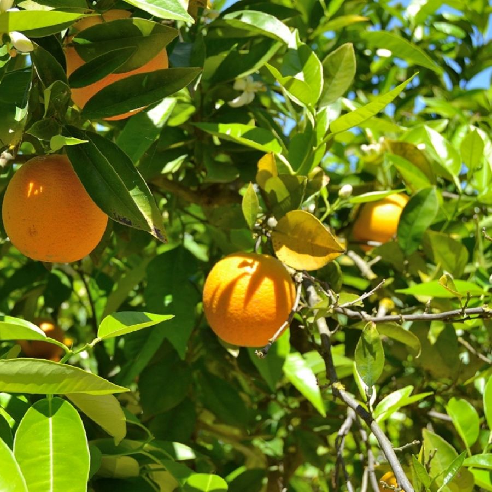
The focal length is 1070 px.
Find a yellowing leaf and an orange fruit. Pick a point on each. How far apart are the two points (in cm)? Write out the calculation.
Yellowing leaf: pixel (304, 241), depth ≈ 77.6 cm
Orange fruit: pixel (113, 77), depth ≈ 73.8 cm
Difference across the image ≈ 17.9 cm
Depth difference = 77.6 - 73.8 = 3.8 cm
Straight-line distance = √(difference across the image² + depth difference²) = √(17.9² + 3.8²) = 18.3 cm
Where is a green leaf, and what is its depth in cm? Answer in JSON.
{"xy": [29, 378], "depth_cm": 59.0}
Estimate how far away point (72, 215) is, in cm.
69.9
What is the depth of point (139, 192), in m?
0.665
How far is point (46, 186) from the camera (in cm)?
69.9
